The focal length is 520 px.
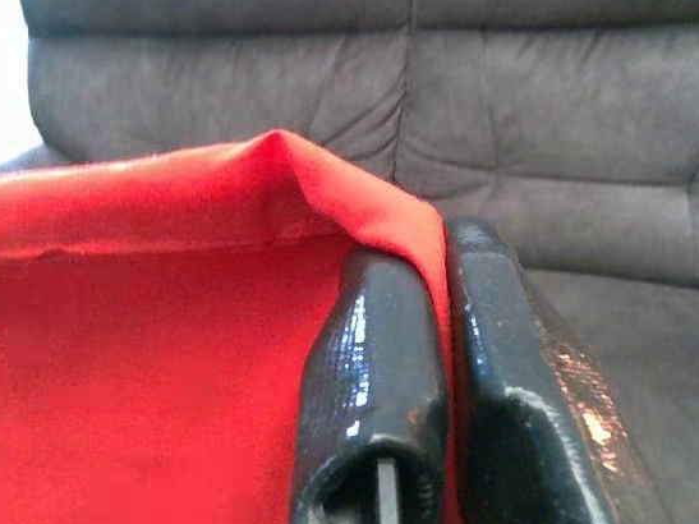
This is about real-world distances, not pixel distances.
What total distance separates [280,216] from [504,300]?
40mm

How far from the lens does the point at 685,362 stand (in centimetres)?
55.1

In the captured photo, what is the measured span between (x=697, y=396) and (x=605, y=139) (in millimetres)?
326

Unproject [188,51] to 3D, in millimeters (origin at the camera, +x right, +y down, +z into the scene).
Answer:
(-252, -329, 787)

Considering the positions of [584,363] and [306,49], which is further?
[306,49]

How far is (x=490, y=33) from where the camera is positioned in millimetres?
681

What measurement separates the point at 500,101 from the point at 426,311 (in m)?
0.687

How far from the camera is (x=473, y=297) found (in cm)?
6.6

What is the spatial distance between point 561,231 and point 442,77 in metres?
0.266

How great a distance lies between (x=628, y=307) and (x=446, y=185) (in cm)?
28.1

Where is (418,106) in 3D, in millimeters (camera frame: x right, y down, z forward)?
(98, -221, 730)

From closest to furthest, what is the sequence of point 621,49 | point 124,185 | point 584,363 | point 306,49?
point 584,363, point 124,185, point 621,49, point 306,49

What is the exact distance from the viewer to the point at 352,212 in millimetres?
74

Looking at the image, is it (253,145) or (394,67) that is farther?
(394,67)

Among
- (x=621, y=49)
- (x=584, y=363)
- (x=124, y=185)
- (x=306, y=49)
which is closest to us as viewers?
(x=584, y=363)

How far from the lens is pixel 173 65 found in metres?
0.795

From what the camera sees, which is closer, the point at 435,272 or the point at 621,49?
the point at 435,272

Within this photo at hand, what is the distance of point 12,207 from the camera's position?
0.293 ft

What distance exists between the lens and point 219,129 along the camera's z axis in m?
0.789

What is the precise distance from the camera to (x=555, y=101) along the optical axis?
26.18 inches

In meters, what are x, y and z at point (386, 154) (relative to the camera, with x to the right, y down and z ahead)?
(0.055, -0.161, 0.762)

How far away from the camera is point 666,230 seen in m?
0.662

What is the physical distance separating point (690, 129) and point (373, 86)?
16.07 inches
